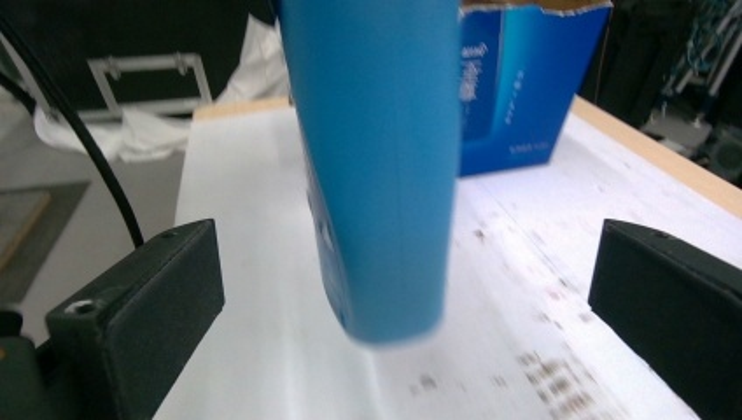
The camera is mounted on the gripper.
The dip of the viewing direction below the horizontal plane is 39°.
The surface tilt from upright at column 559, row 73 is 2°.
